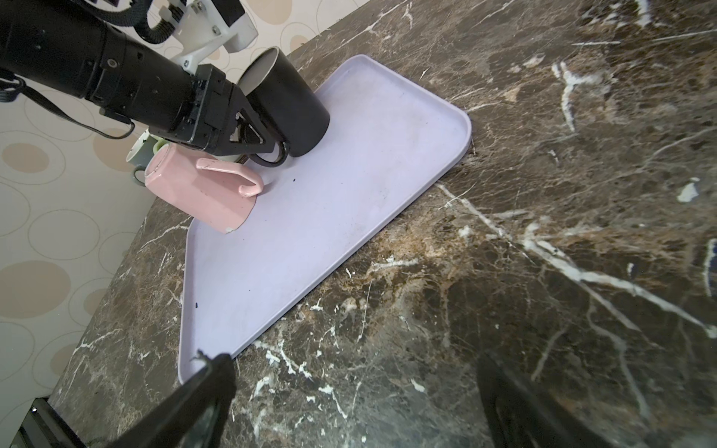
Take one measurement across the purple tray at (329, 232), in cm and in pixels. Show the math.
True size ≈ 38.5 cm
Opposite edges: (182, 303), (426, 90)
Apparent size = √((426 − 182)² + (303 − 90)²) = 324 px
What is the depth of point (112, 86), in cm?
20.0
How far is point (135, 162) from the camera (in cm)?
48.6
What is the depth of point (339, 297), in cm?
22.2
